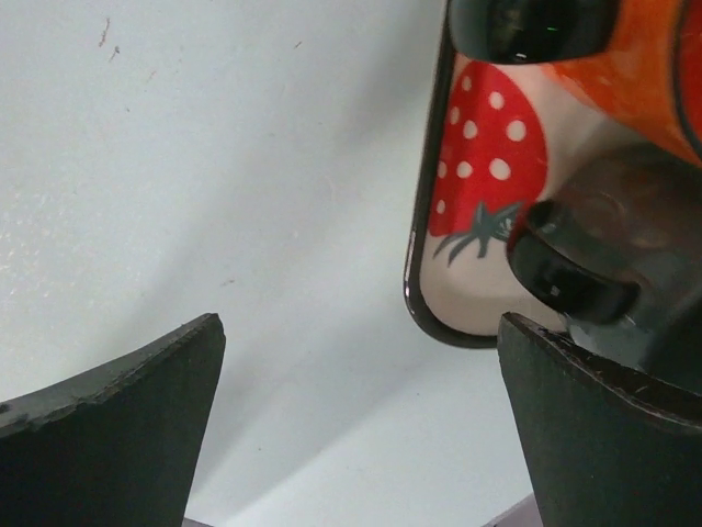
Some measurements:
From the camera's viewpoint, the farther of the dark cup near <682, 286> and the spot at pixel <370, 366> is the spot at pixel <370, 366>.
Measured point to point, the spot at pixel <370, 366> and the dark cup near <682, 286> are 16 cm apart.
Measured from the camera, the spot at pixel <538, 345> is 11 cm away.
